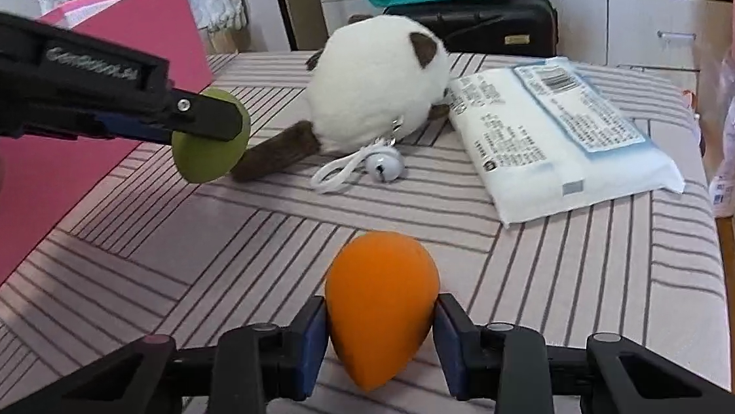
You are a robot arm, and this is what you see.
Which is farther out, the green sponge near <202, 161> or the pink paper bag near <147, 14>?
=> the pink paper bag
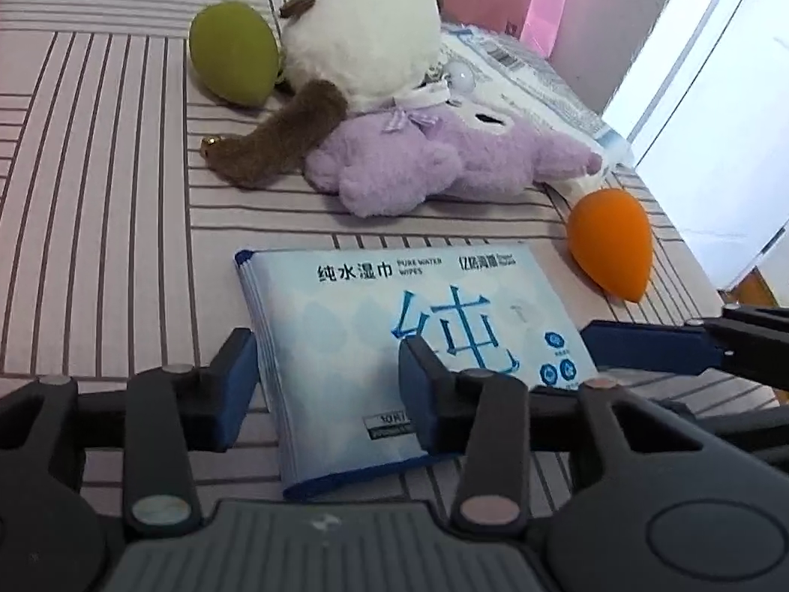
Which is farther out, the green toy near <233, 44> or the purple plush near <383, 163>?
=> the green toy
